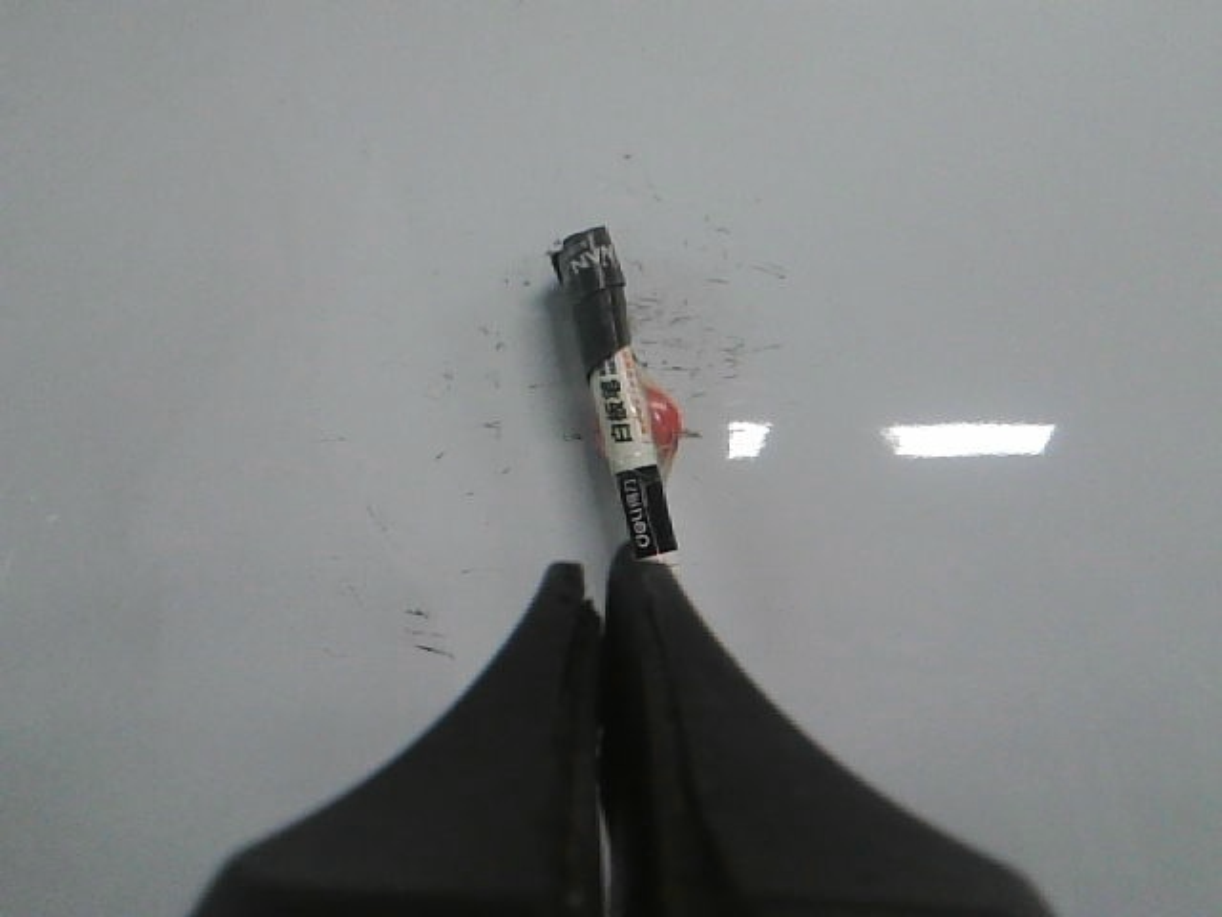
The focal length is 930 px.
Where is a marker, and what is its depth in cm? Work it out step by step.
Location: (587, 266)
Endpoints: (594, 406), (646, 392)
Apparent size = √((646 − 594)² + (406 − 392)²) = 54 px
Real size ≈ 1.7 cm
Depth = focal length × real size ÷ apparent size = 930 × 1.7 ÷ 54 = 29.3 cm
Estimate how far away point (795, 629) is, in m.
0.314
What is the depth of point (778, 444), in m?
0.318
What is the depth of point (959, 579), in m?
0.312
